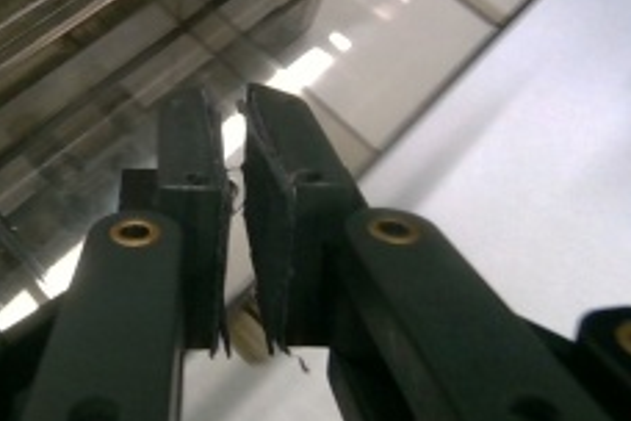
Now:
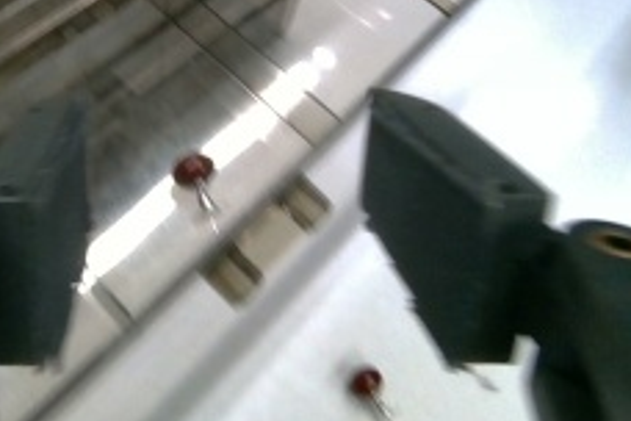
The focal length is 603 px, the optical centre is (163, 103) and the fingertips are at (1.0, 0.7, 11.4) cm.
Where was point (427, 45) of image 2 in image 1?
[476, 60]
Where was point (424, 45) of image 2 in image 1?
[473, 60]
